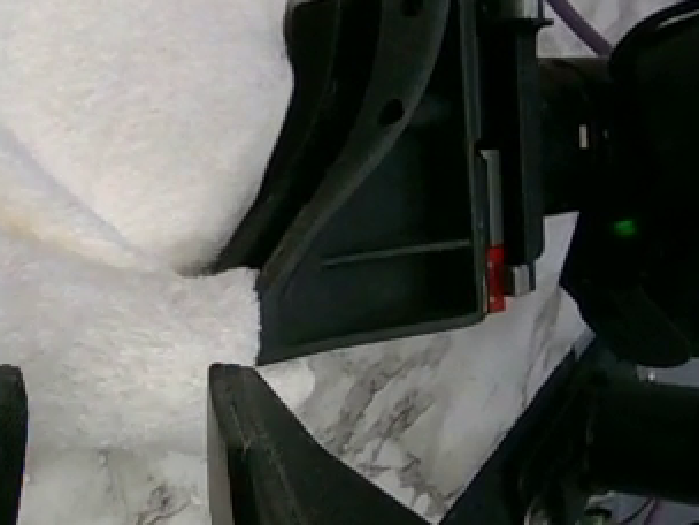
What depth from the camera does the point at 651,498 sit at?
22.59 inches

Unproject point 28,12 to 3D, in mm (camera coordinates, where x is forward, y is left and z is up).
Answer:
(216, 73, 57)

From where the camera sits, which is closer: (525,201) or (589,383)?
(525,201)

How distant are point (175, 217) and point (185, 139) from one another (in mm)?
21

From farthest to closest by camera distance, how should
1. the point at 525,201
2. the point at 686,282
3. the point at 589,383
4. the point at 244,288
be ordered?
the point at 589,383 → the point at 686,282 → the point at 525,201 → the point at 244,288

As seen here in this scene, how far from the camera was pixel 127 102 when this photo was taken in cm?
24.9

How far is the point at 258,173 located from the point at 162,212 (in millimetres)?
37

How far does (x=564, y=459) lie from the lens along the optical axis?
0.548 m

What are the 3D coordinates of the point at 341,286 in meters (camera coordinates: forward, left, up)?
(0.277, 0.004, -0.007)

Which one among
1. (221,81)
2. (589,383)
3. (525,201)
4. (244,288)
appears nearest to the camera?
(244,288)

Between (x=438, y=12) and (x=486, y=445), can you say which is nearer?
(x=438, y=12)

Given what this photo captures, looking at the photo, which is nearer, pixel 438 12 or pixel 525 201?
pixel 438 12

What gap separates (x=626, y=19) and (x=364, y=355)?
350mm

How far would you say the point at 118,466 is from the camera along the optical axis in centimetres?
27.3

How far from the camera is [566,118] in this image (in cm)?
32.6

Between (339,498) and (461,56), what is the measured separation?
0.685 ft

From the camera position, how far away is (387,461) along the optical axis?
0.407 metres

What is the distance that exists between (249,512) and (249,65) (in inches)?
8.05

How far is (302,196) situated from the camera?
284 millimetres

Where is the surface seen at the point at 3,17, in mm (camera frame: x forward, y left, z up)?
(210, 76, 54)

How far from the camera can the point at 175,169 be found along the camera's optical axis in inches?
10.39

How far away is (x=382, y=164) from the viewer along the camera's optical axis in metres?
0.281

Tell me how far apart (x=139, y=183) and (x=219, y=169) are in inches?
1.12
